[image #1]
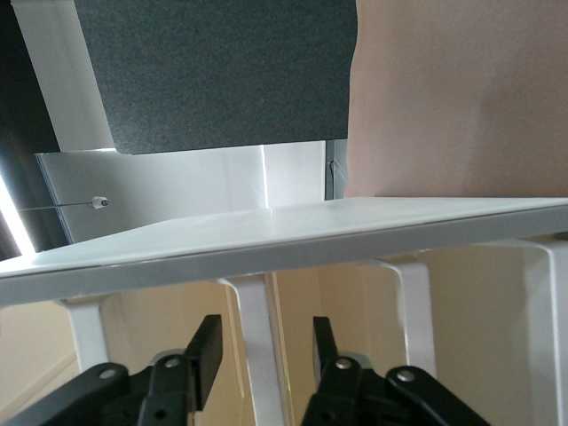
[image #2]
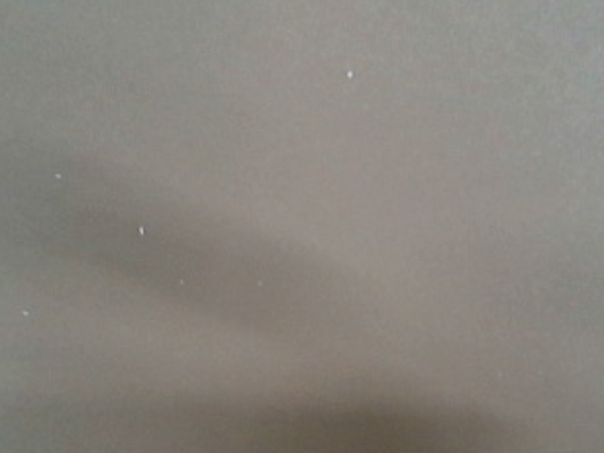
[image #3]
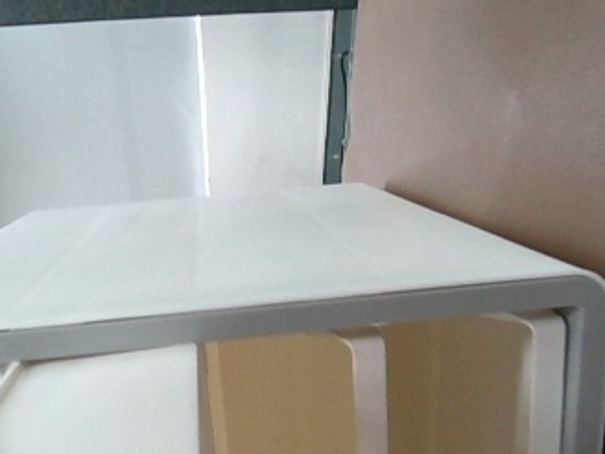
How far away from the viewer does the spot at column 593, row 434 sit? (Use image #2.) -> about 0.292 m
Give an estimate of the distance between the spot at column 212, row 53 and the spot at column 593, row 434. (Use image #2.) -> about 0.205 m
